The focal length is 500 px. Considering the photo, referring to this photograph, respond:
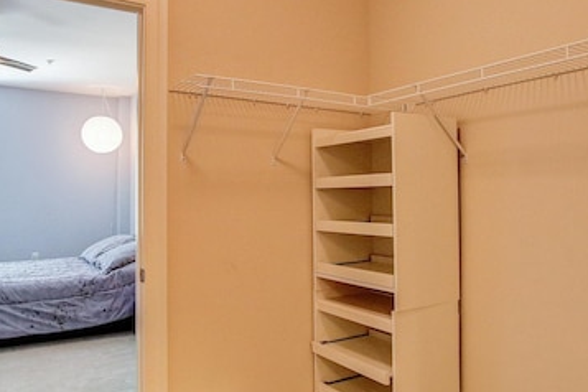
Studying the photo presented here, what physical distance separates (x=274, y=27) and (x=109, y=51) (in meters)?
2.78

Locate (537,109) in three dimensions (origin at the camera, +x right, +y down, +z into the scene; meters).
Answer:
(0.95, -0.34, 1.90)

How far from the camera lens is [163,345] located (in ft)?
6.90

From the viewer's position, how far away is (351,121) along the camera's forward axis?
8.78 ft

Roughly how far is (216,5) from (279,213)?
1007mm

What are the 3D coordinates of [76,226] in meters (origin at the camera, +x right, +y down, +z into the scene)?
(-2.80, 0.39, 6.52)

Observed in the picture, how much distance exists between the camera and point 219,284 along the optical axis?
2.28 meters

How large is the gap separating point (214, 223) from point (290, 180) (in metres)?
0.44

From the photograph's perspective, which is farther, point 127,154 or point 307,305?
point 127,154

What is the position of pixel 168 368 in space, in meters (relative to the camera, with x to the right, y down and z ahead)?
(-0.53, 0.73, 2.14)

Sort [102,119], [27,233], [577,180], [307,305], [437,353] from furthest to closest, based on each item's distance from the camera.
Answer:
[27,233], [102,119], [307,305], [437,353], [577,180]

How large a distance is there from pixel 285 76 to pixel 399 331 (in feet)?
4.31

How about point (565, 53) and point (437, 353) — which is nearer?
point (565, 53)

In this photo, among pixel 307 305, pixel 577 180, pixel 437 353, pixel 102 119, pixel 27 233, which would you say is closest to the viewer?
pixel 577 180

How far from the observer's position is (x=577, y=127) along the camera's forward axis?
1.77 m

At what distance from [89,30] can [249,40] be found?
89.1 inches

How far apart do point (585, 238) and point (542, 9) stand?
88 cm

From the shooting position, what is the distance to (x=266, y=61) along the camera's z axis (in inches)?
94.6

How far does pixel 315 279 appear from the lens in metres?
2.50

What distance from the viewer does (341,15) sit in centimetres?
264

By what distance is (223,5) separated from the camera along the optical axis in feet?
7.54

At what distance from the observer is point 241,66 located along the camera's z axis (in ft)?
7.66
